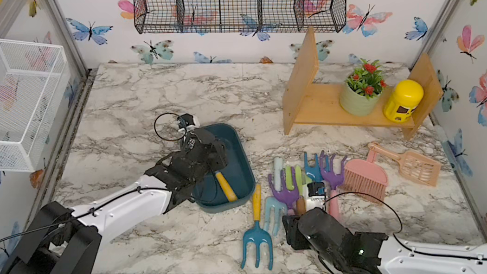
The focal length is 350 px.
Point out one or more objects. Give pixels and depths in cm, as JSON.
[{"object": "teal fork yellow handle", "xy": [257, 237], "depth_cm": 85.2}, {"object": "teal shovel yellow handle", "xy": [231, 196], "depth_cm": 91.3}, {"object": "pink dustpan scoop", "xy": [426, 171], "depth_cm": 98.2}, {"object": "potted red flower plant", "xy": [363, 87], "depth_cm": 92.1}, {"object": "teal plastic storage box", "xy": [239, 173], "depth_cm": 96.6}, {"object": "wooden shelf", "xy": [306, 102], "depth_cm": 104.7}]
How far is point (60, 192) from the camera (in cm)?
94.8
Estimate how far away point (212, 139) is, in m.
0.699
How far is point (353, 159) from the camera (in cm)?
100.8
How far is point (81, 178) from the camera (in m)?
0.978
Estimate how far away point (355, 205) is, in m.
0.922
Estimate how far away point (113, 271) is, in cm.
82.3
